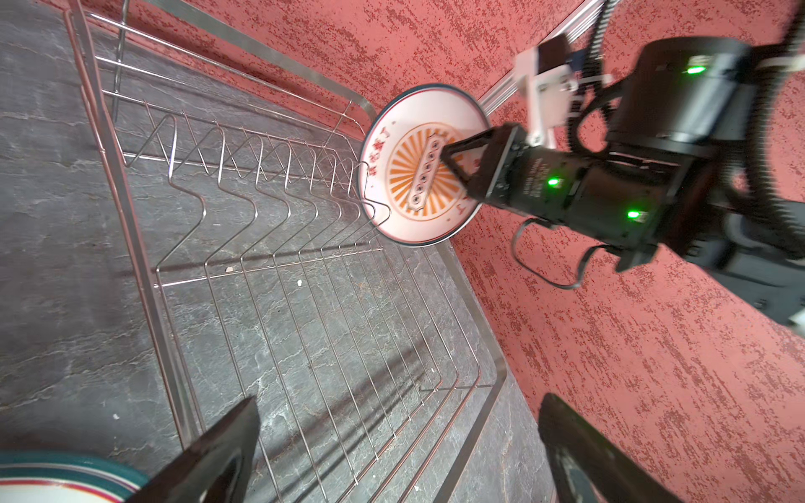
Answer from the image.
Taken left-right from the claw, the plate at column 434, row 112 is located 1.8 inches to the right.
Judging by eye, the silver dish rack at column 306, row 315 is 12.2 inches from the camera.
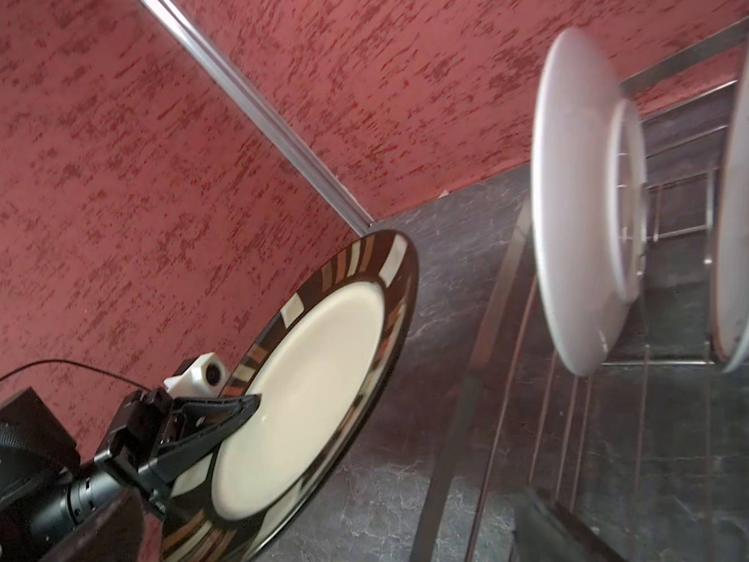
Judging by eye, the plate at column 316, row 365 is 10.4 inches from the camera.
